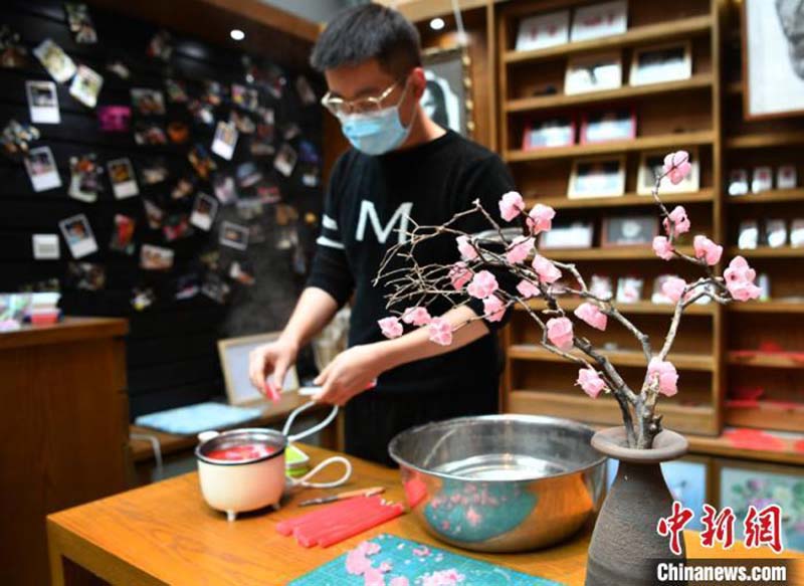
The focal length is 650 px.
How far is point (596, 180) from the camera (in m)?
2.941
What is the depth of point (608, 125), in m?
2.912
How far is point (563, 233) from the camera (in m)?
3.020
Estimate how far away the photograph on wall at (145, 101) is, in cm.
281.8
